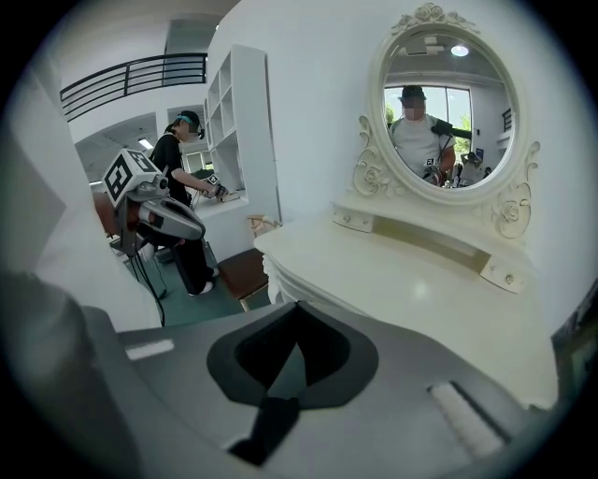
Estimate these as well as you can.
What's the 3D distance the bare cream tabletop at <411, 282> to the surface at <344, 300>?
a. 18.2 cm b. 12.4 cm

a.

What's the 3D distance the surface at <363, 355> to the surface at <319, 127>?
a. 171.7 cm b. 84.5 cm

b.

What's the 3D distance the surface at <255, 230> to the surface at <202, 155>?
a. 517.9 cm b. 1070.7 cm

a.

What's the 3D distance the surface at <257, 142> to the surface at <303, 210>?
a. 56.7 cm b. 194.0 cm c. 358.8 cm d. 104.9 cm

a.

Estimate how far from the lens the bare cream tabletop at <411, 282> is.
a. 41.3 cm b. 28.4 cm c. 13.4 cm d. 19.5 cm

b.

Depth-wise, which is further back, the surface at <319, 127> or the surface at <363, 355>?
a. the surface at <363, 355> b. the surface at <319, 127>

b.

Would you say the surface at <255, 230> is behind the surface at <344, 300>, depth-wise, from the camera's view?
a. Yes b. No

a.

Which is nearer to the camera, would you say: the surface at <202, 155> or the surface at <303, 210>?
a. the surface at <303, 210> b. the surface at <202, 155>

a.

